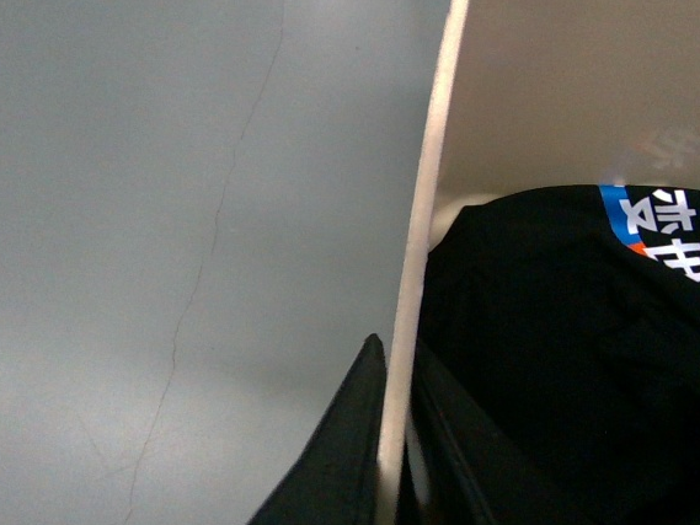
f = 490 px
(1) Camera distance of the thin wall @ 429,161? No need to be exact.
Solution: 8cm
(2) Could you estimate how far the spot at 213,221 is from the camera? No need to be exact.
Solution: 31cm
(3) If I'm looking through this camera, how far away is the spot at 185,189? No need to be exact.
Solution: 32cm
(4) Which has the larger depth value, the spot at 632,185 or the spot at 230,171?
Solution: The spot at 230,171
(5) How far does the spot at 684,326 lie from the point of view of this shot? No need to be exact.
Solution: 25cm
(6) What is the depth value of the spot at 410,343? No need to be exact.
Solution: 8cm
